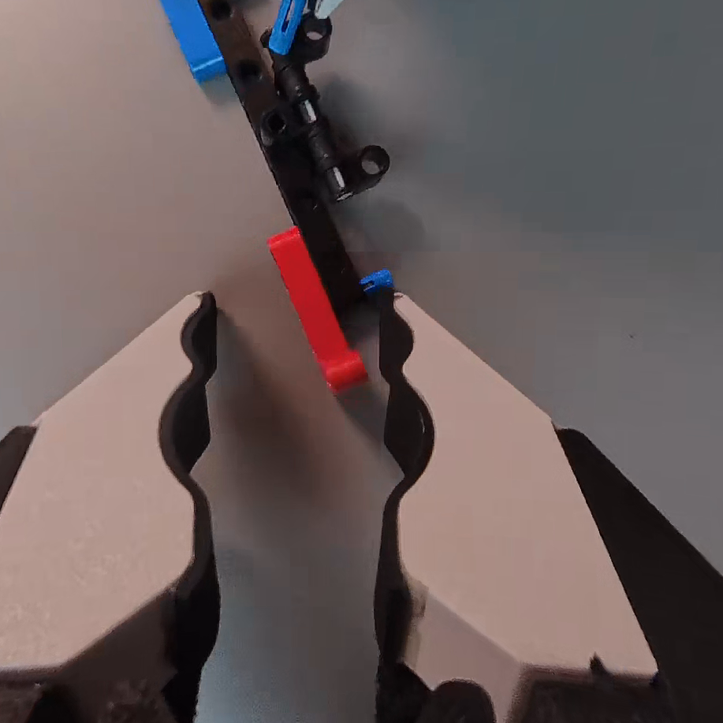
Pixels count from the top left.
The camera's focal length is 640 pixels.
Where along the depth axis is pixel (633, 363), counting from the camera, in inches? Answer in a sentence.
In this image, the depth of pixel (633, 363) is roughly 6.5 in.

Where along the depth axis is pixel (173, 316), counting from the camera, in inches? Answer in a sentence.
In this image, the depth of pixel (173, 316) is roughly 4.7 in.

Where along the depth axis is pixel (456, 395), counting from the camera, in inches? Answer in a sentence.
In this image, the depth of pixel (456, 395) is roughly 4.1 in.

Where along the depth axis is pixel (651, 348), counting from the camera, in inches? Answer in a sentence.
In this image, the depth of pixel (651, 348) is roughly 6.5 in.

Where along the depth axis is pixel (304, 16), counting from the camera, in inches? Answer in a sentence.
In this image, the depth of pixel (304, 16) is roughly 5.4 in.

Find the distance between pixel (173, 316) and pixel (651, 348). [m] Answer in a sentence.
The distance of pixel (173, 316) from pixel (651, 348) is about 0.117 m.

